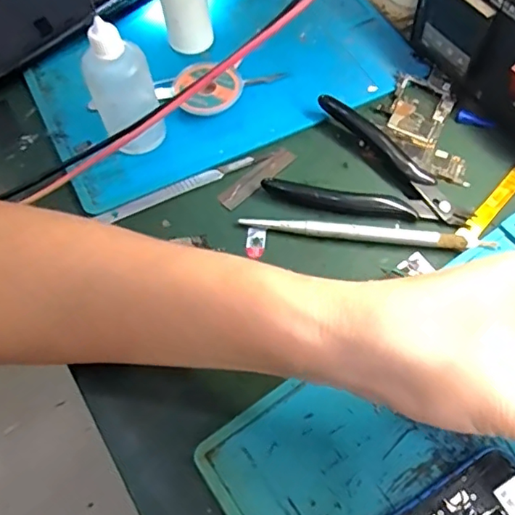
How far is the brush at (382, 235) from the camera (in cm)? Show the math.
Edges: (248, 227), (496, 243)
Real span across the line of sight ≈ 14.2 cm
Span in pixels = √((496 - 248)² + (243 - 227)²) = 249 px
Focal length ≈ 550 px
Depth = focal length · real span / span in pixels = 550 · 14.2 / 249 = 31.4 cm
